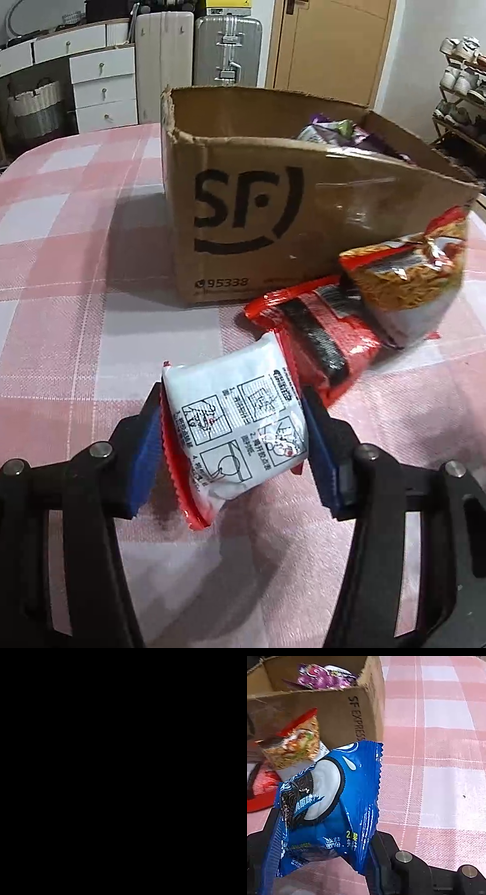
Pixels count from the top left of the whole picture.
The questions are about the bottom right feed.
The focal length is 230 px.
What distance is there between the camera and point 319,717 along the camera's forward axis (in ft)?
0.770

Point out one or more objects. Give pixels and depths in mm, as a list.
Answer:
- blue cookie packet [330,799]: 102 mm

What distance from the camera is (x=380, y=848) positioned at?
92 mm

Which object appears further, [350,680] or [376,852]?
[350,680]

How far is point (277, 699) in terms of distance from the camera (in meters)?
0.223

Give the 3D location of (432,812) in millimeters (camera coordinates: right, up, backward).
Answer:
(72, -39, -233)

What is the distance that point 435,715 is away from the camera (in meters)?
0.349

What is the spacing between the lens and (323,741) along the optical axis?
0.259 m

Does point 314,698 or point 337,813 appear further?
point 314,698

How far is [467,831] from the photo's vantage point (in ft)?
0.694

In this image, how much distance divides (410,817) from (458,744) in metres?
0.136

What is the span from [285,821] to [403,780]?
0.183 meters

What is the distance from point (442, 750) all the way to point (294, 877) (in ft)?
0.774

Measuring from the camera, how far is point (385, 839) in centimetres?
9.9

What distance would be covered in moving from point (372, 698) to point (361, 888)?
0.193 meters

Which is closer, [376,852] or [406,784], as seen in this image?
[376,852]

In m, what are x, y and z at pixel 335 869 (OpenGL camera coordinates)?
(-0.026, -0.090, -0.201)

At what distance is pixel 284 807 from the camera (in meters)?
0.110
